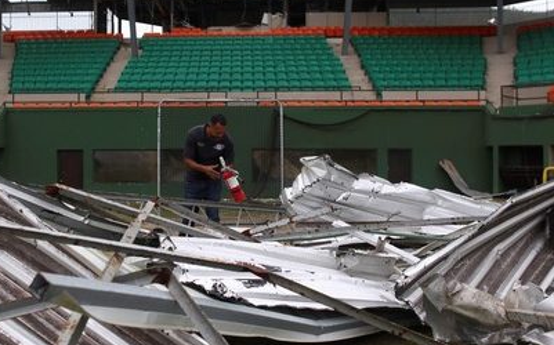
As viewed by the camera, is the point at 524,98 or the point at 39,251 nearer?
the point at 39,251

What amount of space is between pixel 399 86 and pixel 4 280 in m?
14.8

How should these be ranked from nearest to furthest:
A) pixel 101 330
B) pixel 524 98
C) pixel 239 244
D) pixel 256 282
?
pixel 101 330 < pixel 256 282 < pixel 239 244 < pixel 524 98

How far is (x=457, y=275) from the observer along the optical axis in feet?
8.59

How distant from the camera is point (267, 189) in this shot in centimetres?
1329

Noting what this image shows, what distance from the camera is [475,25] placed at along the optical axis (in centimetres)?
2035

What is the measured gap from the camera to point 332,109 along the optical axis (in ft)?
44.2

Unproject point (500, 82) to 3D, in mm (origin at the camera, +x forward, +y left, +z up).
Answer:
(16961, -6446, 2639)

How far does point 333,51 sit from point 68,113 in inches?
351

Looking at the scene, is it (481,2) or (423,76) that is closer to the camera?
(423,76)

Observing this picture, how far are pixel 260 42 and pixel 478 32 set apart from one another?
280 inches

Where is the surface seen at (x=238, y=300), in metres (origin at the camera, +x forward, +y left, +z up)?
(2.56, 0.18, -0.57)

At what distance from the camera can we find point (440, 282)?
94.7 inches

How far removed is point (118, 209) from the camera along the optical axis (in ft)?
10.8

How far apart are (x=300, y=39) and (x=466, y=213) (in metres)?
14.0

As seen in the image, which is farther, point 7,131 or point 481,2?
point 481,2

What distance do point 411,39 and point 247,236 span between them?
16.1 meters

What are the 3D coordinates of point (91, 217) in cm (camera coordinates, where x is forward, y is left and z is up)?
(312, 105, -25)

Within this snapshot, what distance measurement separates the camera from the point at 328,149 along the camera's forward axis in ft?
44.3

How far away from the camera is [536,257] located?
303 centimetres

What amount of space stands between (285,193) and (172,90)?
8.69 m

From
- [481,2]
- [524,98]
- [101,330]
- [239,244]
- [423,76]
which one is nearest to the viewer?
[101,330]

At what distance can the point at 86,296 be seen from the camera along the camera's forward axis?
54.8 inches
